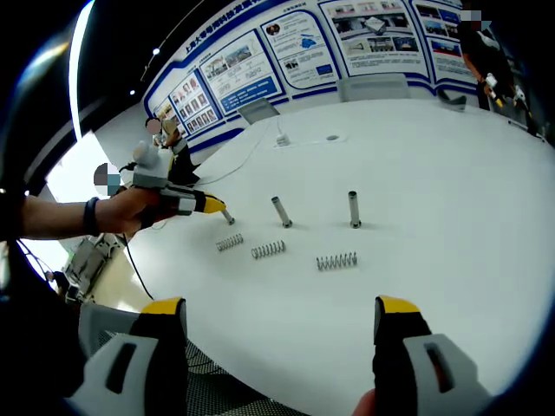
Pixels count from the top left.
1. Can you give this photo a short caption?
Springs and metal pins on a white table
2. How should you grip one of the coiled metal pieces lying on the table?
Gently, without crushing the coils
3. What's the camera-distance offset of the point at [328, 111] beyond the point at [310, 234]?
Approximately 51.9cm.
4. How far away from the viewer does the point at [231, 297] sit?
Approximately 23.7cm.
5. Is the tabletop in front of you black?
No, the tabletop is white.
